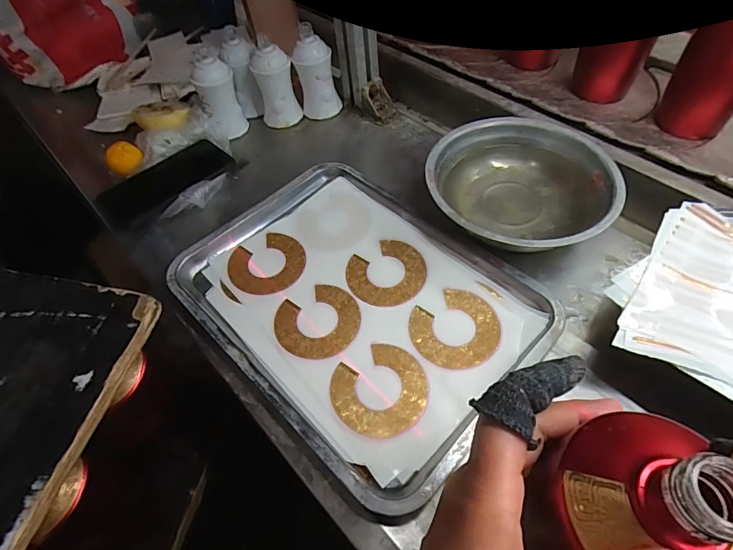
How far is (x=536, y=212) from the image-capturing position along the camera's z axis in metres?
0.484

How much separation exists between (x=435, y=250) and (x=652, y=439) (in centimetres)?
29.2

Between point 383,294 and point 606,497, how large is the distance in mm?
286

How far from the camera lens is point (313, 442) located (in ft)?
1.087

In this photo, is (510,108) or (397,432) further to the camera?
(510,108)

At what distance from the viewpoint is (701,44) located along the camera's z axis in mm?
460

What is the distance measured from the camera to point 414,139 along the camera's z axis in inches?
23.33

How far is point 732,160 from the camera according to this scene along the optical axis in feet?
1.588

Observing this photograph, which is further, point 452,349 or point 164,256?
point 164,256

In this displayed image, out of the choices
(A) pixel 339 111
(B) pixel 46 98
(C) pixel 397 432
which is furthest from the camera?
(B) pixel 46 98

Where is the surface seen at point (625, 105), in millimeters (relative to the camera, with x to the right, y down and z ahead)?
(349, -228, 563)

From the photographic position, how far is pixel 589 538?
0.160m

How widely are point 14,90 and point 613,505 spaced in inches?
38.87

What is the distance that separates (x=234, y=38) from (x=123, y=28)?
0.333 m

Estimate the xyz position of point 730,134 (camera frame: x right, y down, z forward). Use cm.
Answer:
(44.4, -17.1, 51.1)

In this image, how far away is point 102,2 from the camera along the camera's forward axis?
2.374ft

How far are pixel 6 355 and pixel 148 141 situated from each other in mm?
338

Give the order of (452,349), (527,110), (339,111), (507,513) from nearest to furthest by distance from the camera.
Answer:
1. (507,513)
2. (452,349)
3. (527,110)
4. (339,111)

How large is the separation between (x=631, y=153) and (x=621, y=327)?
26.7cm

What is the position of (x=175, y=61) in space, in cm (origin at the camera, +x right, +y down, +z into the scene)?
(-33.2, -37.3, 73.1)

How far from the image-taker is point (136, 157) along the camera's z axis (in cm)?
56.0

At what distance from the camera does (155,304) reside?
0.351 meters

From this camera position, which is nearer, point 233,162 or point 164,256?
point 164,256
